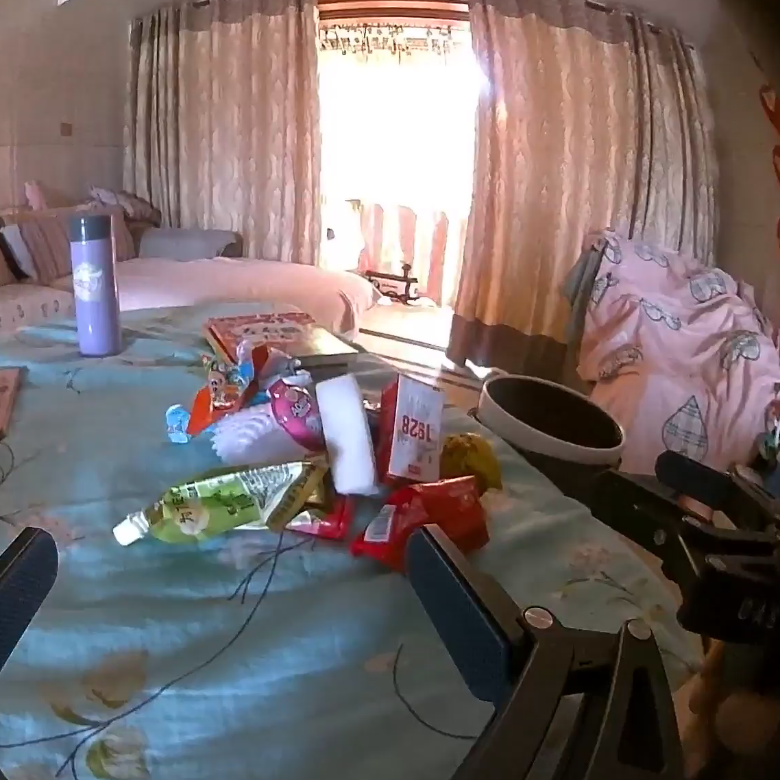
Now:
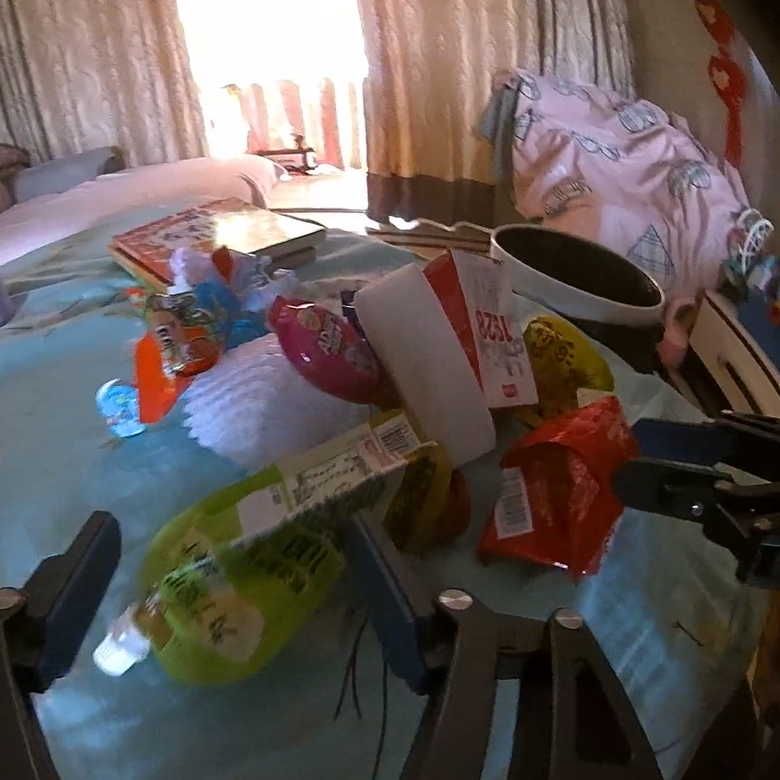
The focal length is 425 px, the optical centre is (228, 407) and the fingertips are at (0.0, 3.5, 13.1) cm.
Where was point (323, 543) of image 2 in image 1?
[254, 500]
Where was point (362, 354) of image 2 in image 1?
[317, 422]
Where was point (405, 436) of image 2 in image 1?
[316, 463]
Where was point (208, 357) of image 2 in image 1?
[234, 404]
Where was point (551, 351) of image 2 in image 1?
[457, 452]
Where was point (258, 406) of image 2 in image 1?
[250, 433]
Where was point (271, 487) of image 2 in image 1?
[240, 472]
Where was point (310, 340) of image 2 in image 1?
[287, 406]
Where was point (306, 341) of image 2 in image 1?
[285, 406]
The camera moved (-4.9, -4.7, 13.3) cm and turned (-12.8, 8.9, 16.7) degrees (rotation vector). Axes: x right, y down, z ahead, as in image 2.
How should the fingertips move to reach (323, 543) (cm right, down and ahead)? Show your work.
Match in image 1: (254, 500)
Lens distortion: small
With the camera's turn undone = (254, 500) rotated by (12.8, -8.9, -16.7) degrees = (200, 403)
Parallax in y = 403 - 543 = -140 px
Pixels from centre = 403 - 407 = -4 px
Depth = (focal length * move down - pixels from centre * move ahead) / parallax = (425 * (-4.7) - (-4) * 13.3) / (-140) = (-1997.5 - (-53.2)) / (-140) = -1944.3 / (-140) = 13.9 cm
Right of the camera ≈ 3.3 cm
Down from the camera ≈ 4.7 cm
From the fingertips = (right, down, depth) - fingertips = (3.3, 4.7, 13.9) - (0.0, 3.5, 13.1) = (3.3, 1.2, 0.8) cm
Between the fingers? maybe
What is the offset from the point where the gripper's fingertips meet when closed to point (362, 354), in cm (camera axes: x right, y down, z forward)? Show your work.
Match in image 1: (317, 422)
Lens distortion: small
With the camera's turn undone = (317, 422) rotated by (12.8, -8.9, -16.7) degrees = (238, 311)
Parallax in x = 238 - 362 = -124 px
Pixels from centre = 238 - 228 = 10 px
Depth = (focal length * move right - pixels from centre * move ahead) / parallax = (425 * (-4.9) - 10 * 13.3) / (-124) = (-2082.5 - 133) / (-124) = -2215.5 / (-124) = 17.9 cm
Right of the camera ≈ 5.8 cm
Down from the camera ≈ -2.3 cm
From the fingertips = (right, down, depth) - fingertips = (5.8, -2.3, 17.9) - (0.0, 3.5, 13.1) = (5.8, -5.8, 4.8) cm
Between the fingers? no
